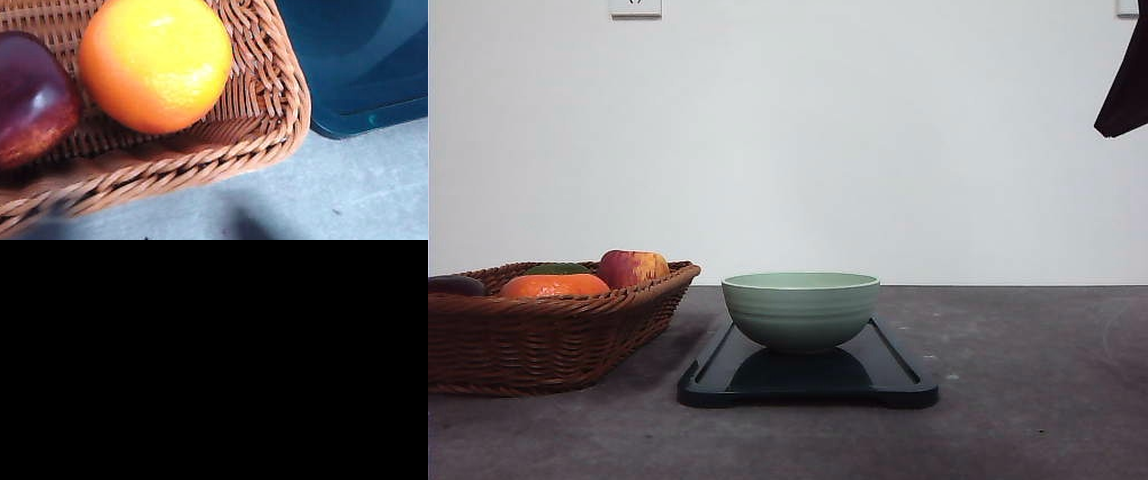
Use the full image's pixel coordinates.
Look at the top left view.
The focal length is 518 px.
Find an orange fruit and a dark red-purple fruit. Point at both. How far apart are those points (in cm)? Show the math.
Orange fruit: pixel (156, 59), depth: about 23.9 cm
Dark red-purple fruit: pixel (3, 100), depth: about 21.9 cm
Gap across the image: about 6.7 cm
Depth gap = 23.9 - 21.9 = 2.0 cm
Distance = sqrt(gap across the image^2 + depth gap^2) = sqrt(6.7^2 + 2.0^2) = 7.0 cm
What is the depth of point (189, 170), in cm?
22.9
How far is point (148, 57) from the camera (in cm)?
23.9
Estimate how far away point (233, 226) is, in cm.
10.3
